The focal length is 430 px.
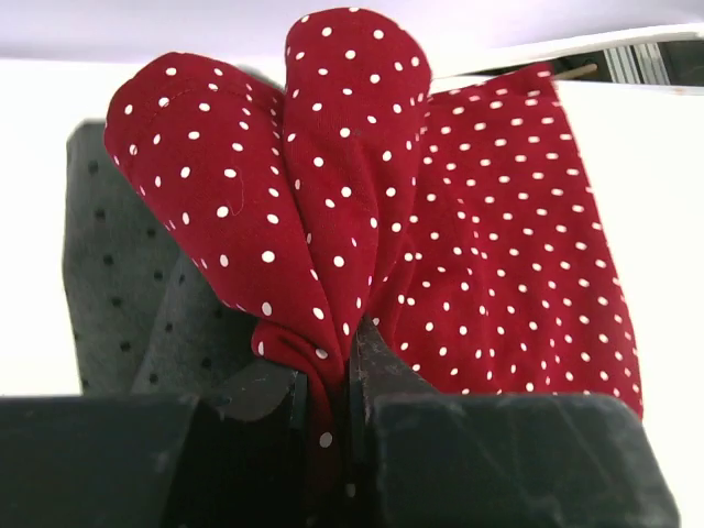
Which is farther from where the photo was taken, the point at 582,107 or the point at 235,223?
the point at 582,107

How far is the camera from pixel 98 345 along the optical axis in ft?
0.593

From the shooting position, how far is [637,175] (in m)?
0.314

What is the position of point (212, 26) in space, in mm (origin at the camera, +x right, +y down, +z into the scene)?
(-81, -138, 242)

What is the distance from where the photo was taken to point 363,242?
11.2 cm

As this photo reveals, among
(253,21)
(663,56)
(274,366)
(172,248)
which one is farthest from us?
(663,56)

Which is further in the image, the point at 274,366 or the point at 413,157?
the point at 413,157

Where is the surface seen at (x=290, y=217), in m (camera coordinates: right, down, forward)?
(-0.016, -0.013, 0.107)

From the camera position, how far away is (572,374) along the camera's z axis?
0.192 metres

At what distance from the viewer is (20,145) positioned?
213 millimetres

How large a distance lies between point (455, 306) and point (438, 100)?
0.117 metres

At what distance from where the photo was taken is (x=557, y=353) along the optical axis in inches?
7.55

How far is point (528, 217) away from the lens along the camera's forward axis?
0.211 meters

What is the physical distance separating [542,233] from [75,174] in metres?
0.216

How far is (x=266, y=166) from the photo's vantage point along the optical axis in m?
0.111

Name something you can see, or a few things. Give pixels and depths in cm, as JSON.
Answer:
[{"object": "red skirt", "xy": [329, 198], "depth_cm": 11.2}, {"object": "dark charcoal skirt", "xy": [114, 275], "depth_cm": 17.9}]

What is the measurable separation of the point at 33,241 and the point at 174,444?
8.48 inches

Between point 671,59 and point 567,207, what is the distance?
0.285 m
